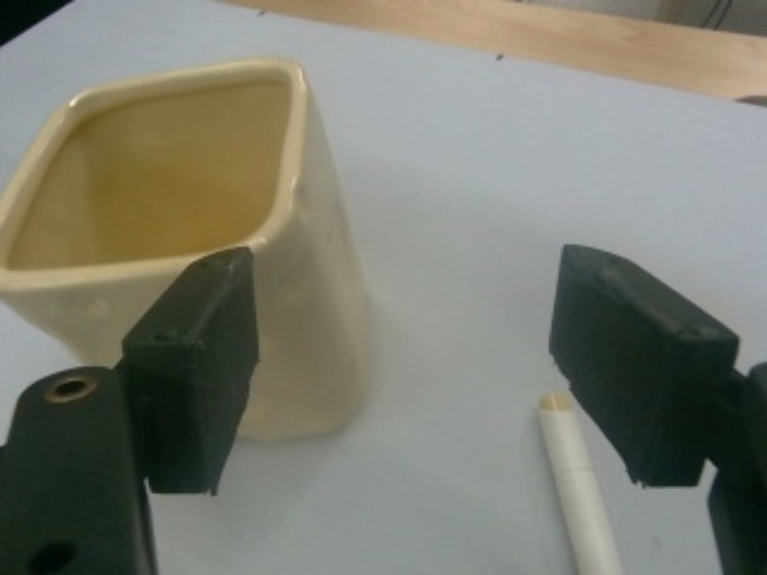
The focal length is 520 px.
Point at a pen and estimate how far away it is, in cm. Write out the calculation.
Position in the image: (578, 477)
Opposite edges: (558, 490), (595, 481)
Size in pixels = √((595 - 558)² + (490 - 481)²) = 38 px
Physical size ≈ 1.3 cm
Distance from the camera = focal length × physical size / size in pixels = 520 × 1.3 / 38 = 17.8 cm
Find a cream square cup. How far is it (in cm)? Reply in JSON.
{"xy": [176, 226], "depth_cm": 19.7}
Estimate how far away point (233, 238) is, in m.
0.21
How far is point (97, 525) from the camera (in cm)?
4.9
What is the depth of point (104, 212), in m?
0.17
